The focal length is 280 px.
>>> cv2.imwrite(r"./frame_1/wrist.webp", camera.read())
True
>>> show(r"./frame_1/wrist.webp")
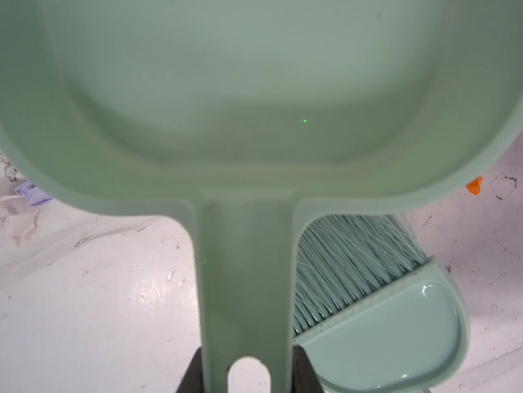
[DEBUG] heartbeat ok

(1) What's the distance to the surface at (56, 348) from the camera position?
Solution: In camera coordinates, the surface at (56, 348) has a depth of 199mm.
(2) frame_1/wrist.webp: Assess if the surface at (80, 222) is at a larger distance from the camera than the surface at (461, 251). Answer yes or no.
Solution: no
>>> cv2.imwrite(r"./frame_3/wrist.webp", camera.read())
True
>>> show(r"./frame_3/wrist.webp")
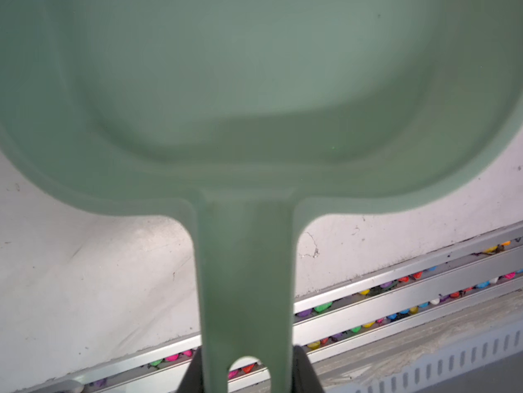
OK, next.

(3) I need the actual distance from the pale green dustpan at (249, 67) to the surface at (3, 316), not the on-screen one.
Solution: Straight-line distance, the pale green dustpan at (249, 67) to the surface at (3, 316): 181mm.
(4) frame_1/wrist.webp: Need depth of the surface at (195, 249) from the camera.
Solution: From the look of it, the surface at (195, 249) is 67mm from the camera.
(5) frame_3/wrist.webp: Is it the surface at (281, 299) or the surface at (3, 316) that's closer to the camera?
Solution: Of the surface at (3, 316) and the surface at (281, 299), the one nearer the lens is the surface at (281, 299).
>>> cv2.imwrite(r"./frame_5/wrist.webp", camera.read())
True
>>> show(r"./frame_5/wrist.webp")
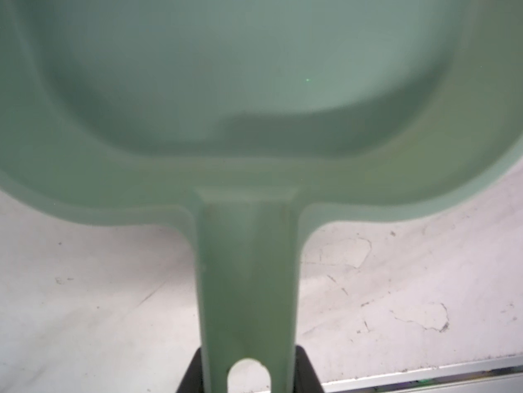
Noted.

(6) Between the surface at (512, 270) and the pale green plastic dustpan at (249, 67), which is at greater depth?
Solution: Between the surface at (512, 270) and the pale green plastic dustpan at (249, 67), the object deeper in the scene is the surface at (512, 270).
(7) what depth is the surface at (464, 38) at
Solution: Looking through the camera, the surface at (464, 38) is about 80mm away.
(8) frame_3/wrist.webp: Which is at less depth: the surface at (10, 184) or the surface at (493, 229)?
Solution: In the depth comparison of the surface at (10, 184) and the surface at (493, 229), the closer one is the surface at (10, 184).
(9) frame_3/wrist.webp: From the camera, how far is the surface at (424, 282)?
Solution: The distance from the camera to the surface at (424, 282) is 215mm.
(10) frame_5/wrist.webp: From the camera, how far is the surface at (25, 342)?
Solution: From where the picture was taken, the surface at (25, 342) is about 126mm away.
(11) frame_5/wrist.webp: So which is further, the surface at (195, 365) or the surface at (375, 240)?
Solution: Of the surface at (195, 365) and the surface at (375, 240), the more remote from the camera is the surface at (375, 240).
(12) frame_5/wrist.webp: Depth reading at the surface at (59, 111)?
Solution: Relative to the camera, the surface at (59, 111) sits at a depth of 80mm.
